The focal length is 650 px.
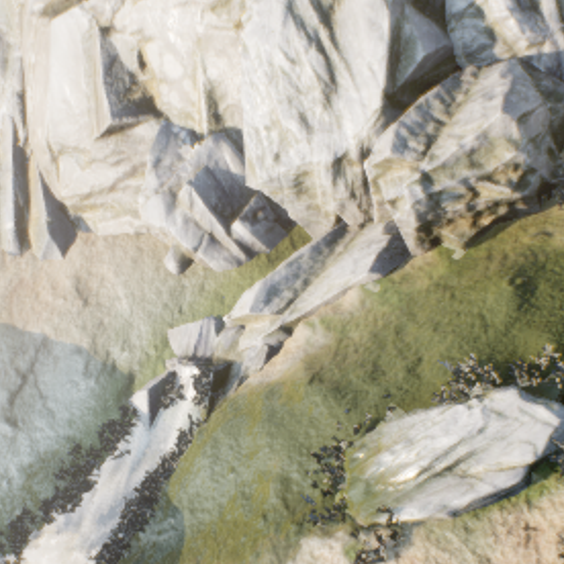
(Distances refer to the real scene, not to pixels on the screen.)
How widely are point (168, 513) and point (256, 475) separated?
292 cm

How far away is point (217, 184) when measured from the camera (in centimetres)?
1972

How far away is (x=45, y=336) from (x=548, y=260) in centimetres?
1596

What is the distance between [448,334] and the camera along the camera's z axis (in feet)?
43.5

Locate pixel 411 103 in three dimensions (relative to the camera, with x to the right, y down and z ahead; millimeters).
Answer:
(2803, -3892, 16247)

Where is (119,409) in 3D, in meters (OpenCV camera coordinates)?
(-4.81, 3.80, 18.50)

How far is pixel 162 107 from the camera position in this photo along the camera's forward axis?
2098 centimetres

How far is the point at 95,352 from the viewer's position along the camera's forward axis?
2063 centimetres

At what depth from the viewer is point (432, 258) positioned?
15266 mm

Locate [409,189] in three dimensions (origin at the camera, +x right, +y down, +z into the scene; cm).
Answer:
(251, -177, 1437)

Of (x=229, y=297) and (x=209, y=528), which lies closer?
(x=209, y=528)

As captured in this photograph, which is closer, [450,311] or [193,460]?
[450,311]

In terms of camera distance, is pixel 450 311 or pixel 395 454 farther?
pixel 450 311

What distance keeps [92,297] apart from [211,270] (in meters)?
4.87

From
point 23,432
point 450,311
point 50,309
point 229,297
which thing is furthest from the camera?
point 50,309

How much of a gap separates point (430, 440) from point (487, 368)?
5.33 feet

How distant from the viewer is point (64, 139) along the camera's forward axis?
23.2 m

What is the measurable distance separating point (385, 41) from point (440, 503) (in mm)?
10036

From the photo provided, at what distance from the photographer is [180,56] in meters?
20.3

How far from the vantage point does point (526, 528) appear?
32.0 feet

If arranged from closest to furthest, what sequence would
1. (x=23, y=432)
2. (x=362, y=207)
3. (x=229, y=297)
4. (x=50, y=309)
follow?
1. (x=362, y=207)
2. (x=229, y=297)
3. (x=23, y=432)
4. (x=50, y=309)

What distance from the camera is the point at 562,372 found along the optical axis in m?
11.3

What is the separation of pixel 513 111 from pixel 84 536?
562 inches
